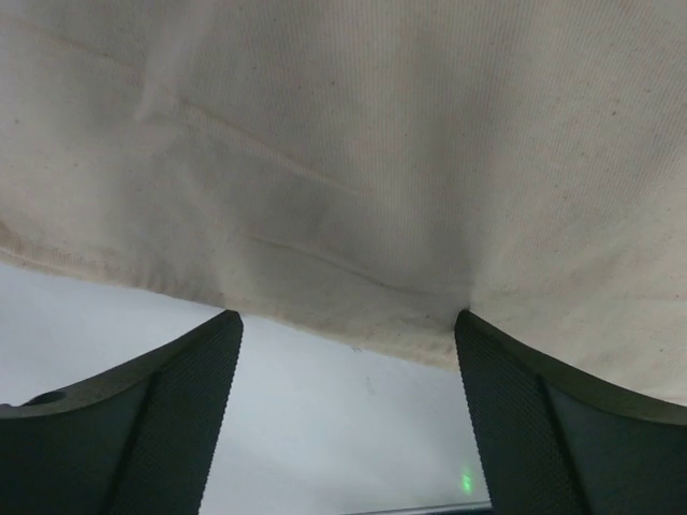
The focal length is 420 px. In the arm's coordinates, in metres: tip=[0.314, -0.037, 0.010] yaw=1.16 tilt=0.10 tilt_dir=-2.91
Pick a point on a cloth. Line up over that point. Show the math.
Cloth: at (354, 171)
Where the gripper would land: (347, 316)
Offset right in the image ≈ 0.001 m
Offset up in the image ≈ 0.062 m
Image right, in the arm's axes = (cos(yaw), sin(yaw)) = (cos(1.16), sin(1.16)) = (0.399, 0.917)
Image up, in the arm's axes = (-sin(yaw), cos(yaw)) = (-0.917, 0.399)
Move = offset right * image right + offset up * image up = 0.001 * (0.399, 0.917) + 0.062 * (-0.917, 0.399) = (-0.056, 0.026) m
Goal = tip + move = (0.314, -0.037) + (-0.056, 0.026) = (0.258, -0.011) m
Length of the move = sqrt((-0.056)^2 + 0.026^2) = 0.062 m
Lined up already (within 0.02 m)? 0.062 >= 0.02, so no
